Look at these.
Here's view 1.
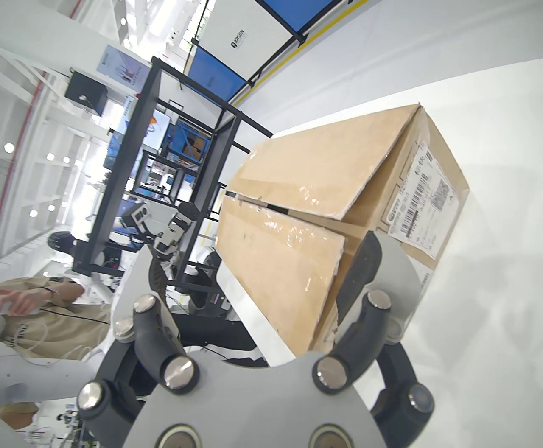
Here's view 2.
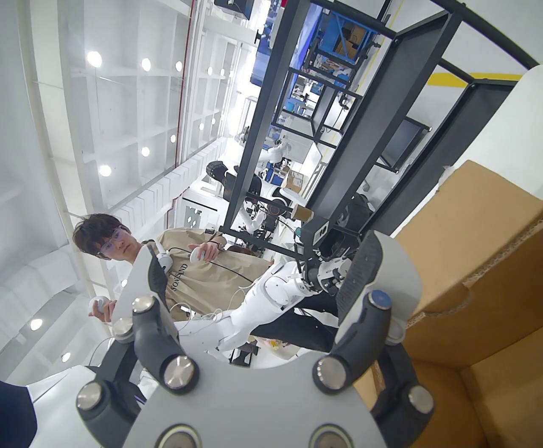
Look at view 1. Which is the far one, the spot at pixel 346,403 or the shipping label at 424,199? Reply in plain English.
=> The farther one is the shipping label at 424,199.
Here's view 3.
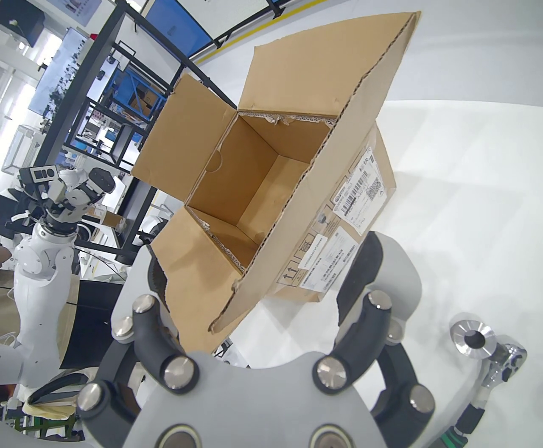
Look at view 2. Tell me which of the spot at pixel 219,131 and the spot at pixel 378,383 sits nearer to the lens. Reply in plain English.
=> The spot at pixel 378,383, by the look of it.
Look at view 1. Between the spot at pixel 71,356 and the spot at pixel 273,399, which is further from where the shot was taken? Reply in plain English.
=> The spot at pixel 71,356 is the more distant one.
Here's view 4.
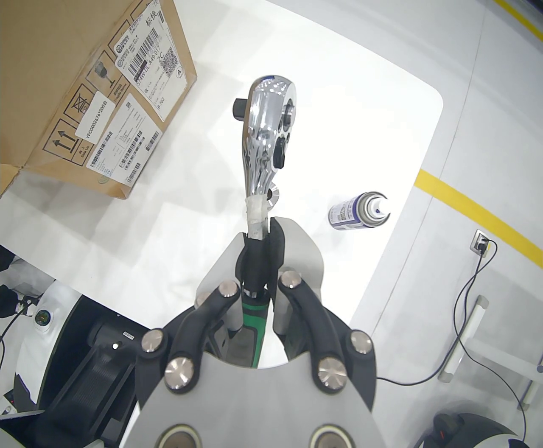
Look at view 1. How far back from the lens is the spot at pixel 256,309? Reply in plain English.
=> Its depth is about 52.5 cm.
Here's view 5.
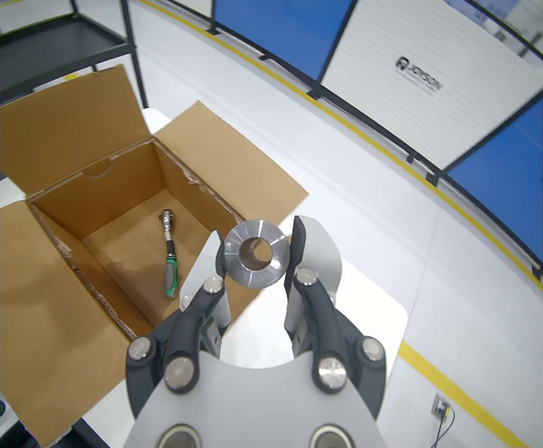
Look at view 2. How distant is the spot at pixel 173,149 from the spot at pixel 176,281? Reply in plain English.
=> ~533.4 cm
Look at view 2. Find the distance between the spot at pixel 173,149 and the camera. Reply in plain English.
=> Looks like 527.1 cm.
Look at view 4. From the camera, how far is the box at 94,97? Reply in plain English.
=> I'd say 18.8 cm.
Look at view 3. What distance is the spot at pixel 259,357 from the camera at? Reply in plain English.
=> About 40.2 cm.
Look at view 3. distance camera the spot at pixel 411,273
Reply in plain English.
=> Depth: 7.9 cm.
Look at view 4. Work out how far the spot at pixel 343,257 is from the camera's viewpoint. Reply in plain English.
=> It's about 33.4 cm away.
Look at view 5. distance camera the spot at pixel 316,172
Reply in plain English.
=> Looks like 163.8 cm.
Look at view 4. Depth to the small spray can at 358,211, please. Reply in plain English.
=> About 24.6 cm.
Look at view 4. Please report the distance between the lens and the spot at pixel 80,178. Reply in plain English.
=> About 22.3 cm.
